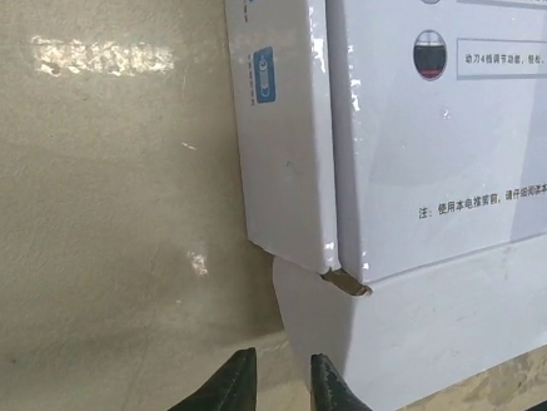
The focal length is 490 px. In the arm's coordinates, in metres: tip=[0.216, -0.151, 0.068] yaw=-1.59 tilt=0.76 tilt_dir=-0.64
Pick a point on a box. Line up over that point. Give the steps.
Box: at (431, 118)
Spot straight below the gripper: (217, 307)
Gap right in the picture ≈ 0.045 m
Gap up in the picture ≈ 0.071 m
Picture right, in the arm's axes = (cos(yaw), sin(yaw)) = (cos(-1.59), sin(-1.59)) = (-0.019, -1.000)
Picture up, in the arm's axes = (-sin(yaw), cos(yaw)) = (1.000, -0.019)
Move = gap right × picture right + gap up × picture up = 0.045 × (-0.019, -1.000) + 0.071 × (1.000, -0.019) = (0.070, -0.046) m
Goal = tip + move = (0.216, -0.151) + (0.070, -0.046) = (0.286, -0.197) m
Distance to move = √(0.070² + (-0.046)²) = 0.084 m
Lined up to begin with (within 0.02 m)? 0.084 ≥ 0.02, so no
